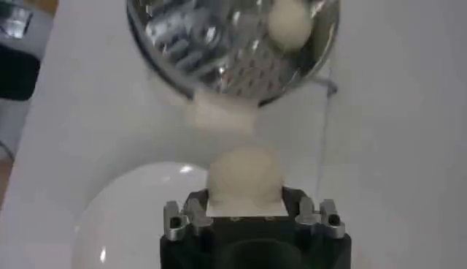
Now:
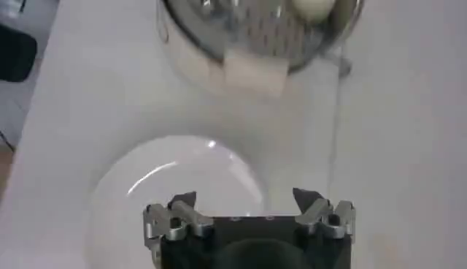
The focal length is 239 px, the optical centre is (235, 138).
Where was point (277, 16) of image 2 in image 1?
[254, 48]
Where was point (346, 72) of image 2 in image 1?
[333, 92]
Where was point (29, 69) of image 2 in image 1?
[33, 88]
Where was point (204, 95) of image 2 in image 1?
[189, 120]
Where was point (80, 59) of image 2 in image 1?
[69, 91]
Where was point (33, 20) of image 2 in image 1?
[36, 40]
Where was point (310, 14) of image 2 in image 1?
[287, 46]
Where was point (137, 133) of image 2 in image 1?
[124, 160]
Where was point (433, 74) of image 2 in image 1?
[426, 89]
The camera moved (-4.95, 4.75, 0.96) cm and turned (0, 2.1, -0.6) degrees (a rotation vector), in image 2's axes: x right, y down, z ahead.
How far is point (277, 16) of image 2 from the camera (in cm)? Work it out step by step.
In image 1: (254, 48)
Lens distortion: small
With the camera's turn undone = (254, 48) rotated by (0, -2.1, 0.6) degrees = (246, 48)
Shift in y = 48 - 16 = 32 px
Pixels from centre = 48 - 138 = -90 px
Depth = (focal length * move down - pixels from centre * move ahead) / shift = (239 * 4.75 - (-90) * 0.96) / 32 = (1135.25 - (-86.4)) / 32 = 1221.65 / 32 = 38.2 cm
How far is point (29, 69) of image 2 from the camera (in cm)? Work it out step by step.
In image 1: (33, 88)
Lens distortion: small
With the camera's turn undone = (33, 88) rotated by (0, -2.1, 0.6) degrees = (18, 84)
Shift in y = 84 - 69 = 15 px
Pixels from centre = 84 - 138 = -54 px
Depth = (focal length * move down - pixels from centre * move ahead) / shift = (239 * 4.75 - (-54) * 0.96) / 15 = (1135.25 - (-51.84)) / 15 = 1187.09 / 15 = 79.1 cm
